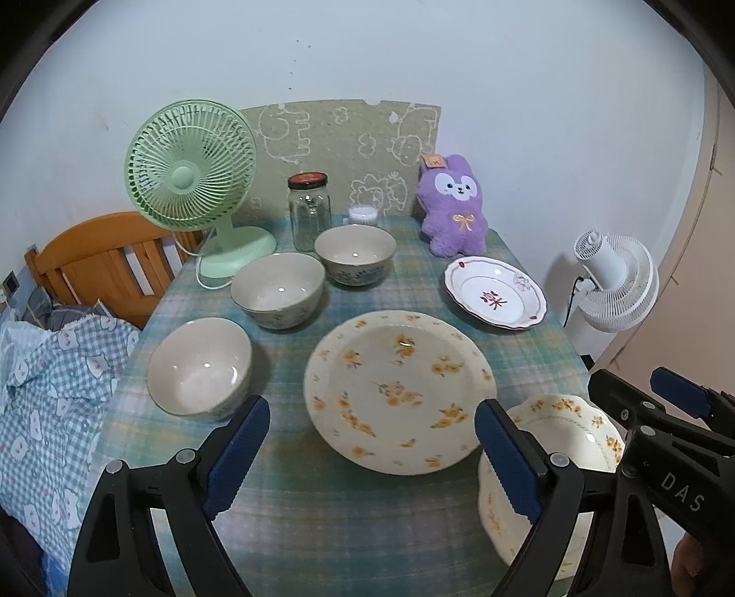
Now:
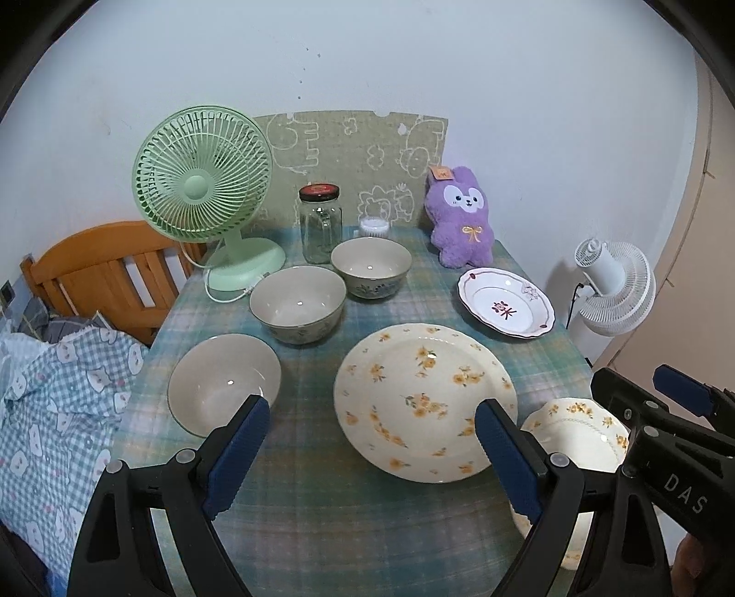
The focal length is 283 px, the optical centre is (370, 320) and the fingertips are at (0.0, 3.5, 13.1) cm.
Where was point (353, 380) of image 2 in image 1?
[325, 365]
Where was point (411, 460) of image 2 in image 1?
[376, 449]
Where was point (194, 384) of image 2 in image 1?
[171, 366]
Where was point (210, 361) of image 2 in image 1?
[188, 344]
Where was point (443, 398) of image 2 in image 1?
[419, 387]
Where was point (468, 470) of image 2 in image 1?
[435, 464]
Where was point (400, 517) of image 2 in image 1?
[364, 507]
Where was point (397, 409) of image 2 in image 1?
[369, 396]
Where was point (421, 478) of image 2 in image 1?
[384, 469]
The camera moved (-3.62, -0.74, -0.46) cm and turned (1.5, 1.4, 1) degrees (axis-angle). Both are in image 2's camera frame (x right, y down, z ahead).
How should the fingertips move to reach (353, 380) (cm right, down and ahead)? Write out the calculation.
Match in image 1: (325, 365)
Lens distortion: small
Without the rotation = (325, 365) rotated by (-1.5, -1.4, -1) degrees = (319, 374)
Disparity in x = 319 − 353 = -34 px
Pixels from centre = 319 − 370 = -51 px
Depth = (focal length × move right − pixels from centre × move ahead) ÷ disparity = (283 × (-3.62) − (-51) × (-0.46)) ÷ (-34) = (-1024.46 − 23.46) ÷ (-34) = -1047.92 ÷ (-34) = 30.8 cm
Right of the camera = (x − centre x) × depth ÷ focal length = (353 − 370) × 30.8 ÷ 283 = -1.9 cm
Down from the camera = (y − centre y) × depth ÷ focal length = (380 − 320) × 30.8 ÷ 283 = 6.5 cm
From the fingertips = (right, down, depth) − fingertips = (-1.9, 6.5, 30.8) − (0.0, 3.5, 13.1) = (-1.9, 3.0, 17.7) cm
If I closed now, would that point be between the fingertips? no
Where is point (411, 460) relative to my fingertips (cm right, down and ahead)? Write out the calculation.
Match in image 1: (376, 449)
Lens distortion: too large to triangulate
Depth by eye ≈ 23.3 cm
Right of the camera ≈ 3.7 cm
Down from the camera ≈ 12.7 cm
From the fingertips = (right, down, depth) − fingertips = (3.7, 12.7, 23.3) − (0.0, 3.5, 13.1) = (3.7, 9.2, 10.2) cm
If I closed now, would that point be between the fingertips? no
